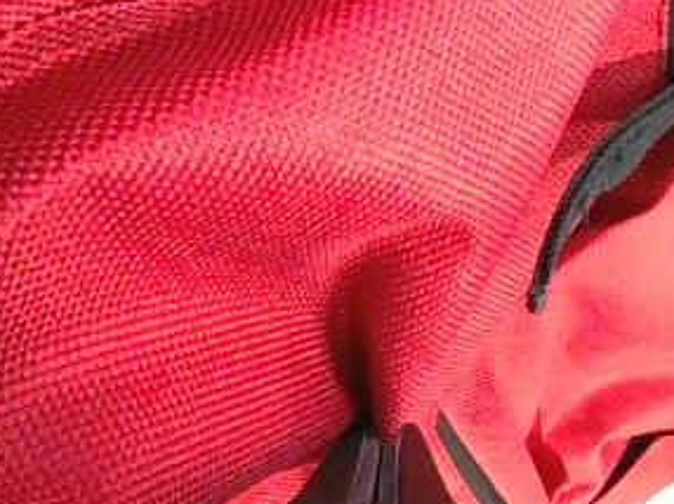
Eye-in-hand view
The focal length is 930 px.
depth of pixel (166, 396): 0.111 m.
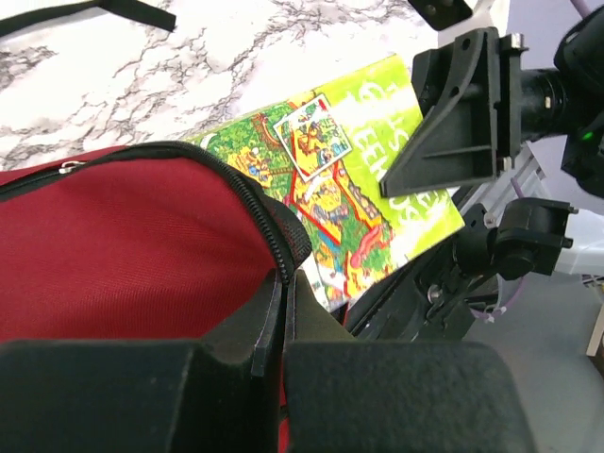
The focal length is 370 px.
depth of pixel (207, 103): 0.393 m.
